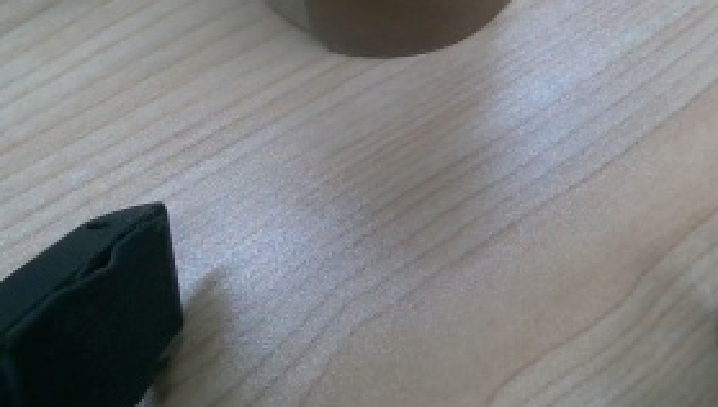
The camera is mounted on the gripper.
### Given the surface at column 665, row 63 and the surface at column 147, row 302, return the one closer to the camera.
The nearer one is the surface at column 147, row 302.

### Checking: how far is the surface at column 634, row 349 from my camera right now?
Approximately 9.3 centimeters.

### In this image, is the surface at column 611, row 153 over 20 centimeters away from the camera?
no

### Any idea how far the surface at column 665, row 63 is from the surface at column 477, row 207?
It comes to 5.6 centimeters.

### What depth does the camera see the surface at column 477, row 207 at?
Looks like 10.5 centimeters.

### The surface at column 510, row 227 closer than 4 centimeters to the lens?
no

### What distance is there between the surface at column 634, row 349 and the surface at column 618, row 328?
It comes to 0.4 centimeters.

